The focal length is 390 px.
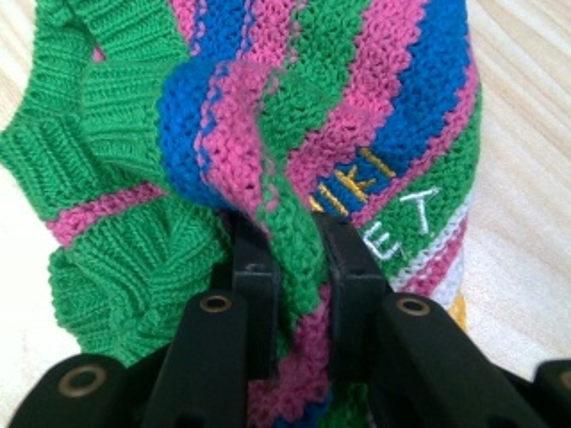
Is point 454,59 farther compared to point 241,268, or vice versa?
point 454,59

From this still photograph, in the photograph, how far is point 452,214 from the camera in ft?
0.32

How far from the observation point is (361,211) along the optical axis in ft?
0.32

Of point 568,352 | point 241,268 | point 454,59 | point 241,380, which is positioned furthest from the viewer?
point 568,352

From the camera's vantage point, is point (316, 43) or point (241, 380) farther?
point (316, 43)

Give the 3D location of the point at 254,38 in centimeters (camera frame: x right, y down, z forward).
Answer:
(-0.9, -4.8, 10.5)

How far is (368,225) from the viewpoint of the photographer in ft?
0.32

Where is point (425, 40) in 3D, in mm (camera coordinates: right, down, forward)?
(34, -43, 99)

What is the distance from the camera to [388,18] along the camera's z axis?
0.10 meters

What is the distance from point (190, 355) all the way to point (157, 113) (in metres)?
0.05

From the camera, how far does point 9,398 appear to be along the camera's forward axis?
0.11 metres

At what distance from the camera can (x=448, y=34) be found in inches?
3.87

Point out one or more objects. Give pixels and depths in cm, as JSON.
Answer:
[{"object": "knit", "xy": [295, 245], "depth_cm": 7.8}]

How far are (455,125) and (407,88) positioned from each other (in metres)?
0.01

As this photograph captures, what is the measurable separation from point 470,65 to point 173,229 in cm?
8.3

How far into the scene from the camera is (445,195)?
97 mm

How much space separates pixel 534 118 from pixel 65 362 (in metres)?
0.14

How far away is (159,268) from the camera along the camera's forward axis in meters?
0.09
